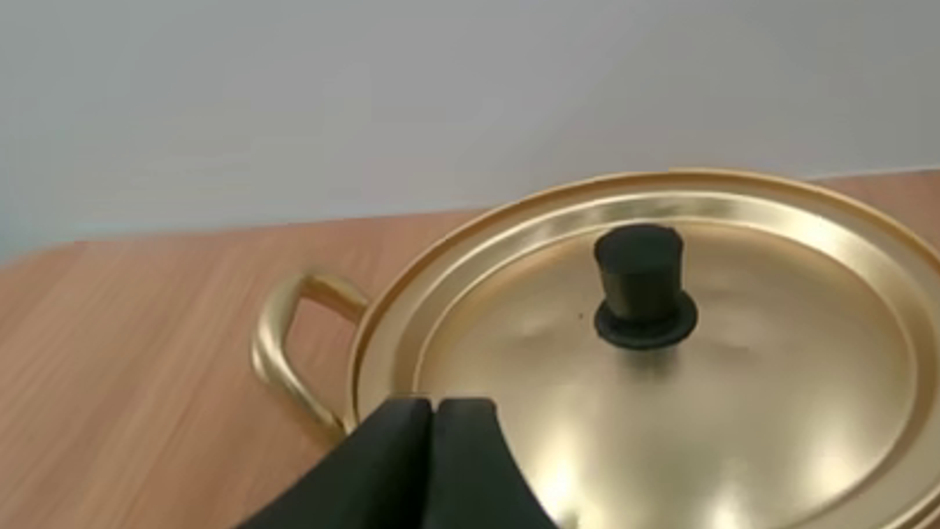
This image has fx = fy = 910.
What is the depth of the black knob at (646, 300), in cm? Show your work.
True size ≈ 3.2 cm
Edge pixels: (646, 223), (646, 349)
Size in the image = 349 − 223 = 126 px
Depth = focal length × true size ÷ size in the image = 910 × 3.2 ÷ 126 = 23.1 cm
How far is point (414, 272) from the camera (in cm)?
27.1
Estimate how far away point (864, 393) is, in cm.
20.7
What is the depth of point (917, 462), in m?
0.184
